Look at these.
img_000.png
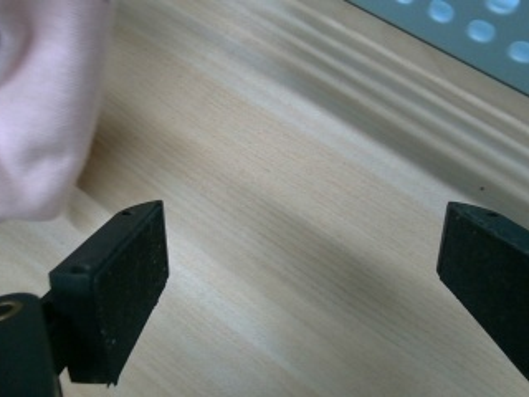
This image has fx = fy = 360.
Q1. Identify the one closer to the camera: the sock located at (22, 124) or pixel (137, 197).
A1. Closer: the sock located at (22, 124)

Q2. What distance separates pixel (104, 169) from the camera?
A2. Its depth is about 162 mm.

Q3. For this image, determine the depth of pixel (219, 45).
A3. Pixel (219, 45) sits about 161 mm away.

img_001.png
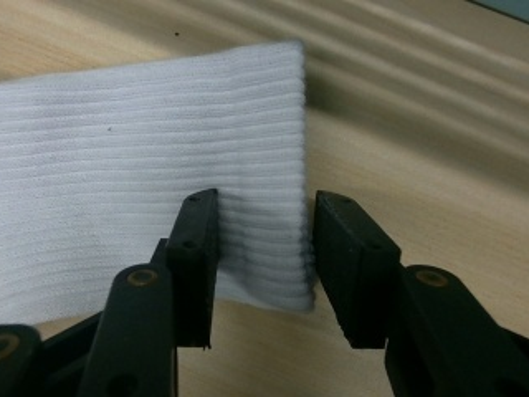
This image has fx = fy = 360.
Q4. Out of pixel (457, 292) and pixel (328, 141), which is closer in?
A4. Pixel (457, 292) is the nearer one.

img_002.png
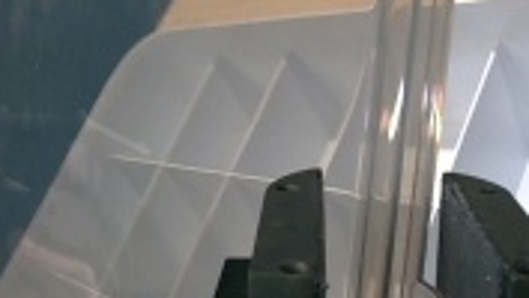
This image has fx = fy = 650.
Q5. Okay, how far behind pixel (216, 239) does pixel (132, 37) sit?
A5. About 39 mm further away.

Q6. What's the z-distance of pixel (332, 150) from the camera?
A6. 176 mm from the camera.

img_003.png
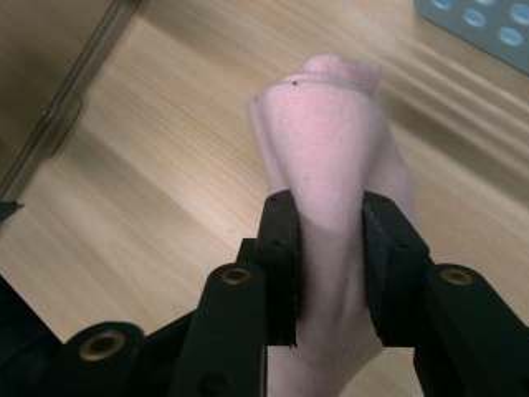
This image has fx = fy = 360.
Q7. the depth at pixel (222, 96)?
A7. 190 mm.

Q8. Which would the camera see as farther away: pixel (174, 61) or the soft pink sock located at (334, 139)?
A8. My answer is pixel (174, 61).

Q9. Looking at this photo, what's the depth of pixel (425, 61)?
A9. Roughly 156 mm.

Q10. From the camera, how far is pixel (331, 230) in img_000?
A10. Around 141 mm.

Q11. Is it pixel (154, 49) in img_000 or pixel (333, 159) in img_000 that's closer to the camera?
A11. pixel (333, 159) in img_000

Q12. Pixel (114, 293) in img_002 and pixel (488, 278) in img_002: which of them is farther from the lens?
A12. The more distant is pixel (114, 293) in img_002.

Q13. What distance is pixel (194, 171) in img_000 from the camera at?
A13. That's 154 mm.

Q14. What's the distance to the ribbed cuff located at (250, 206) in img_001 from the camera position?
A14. 95 mm.

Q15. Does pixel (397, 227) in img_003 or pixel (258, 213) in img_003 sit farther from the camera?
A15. I think pixel (258, 213) in img_003.

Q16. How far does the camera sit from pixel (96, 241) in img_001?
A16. Approximately 116 mm.

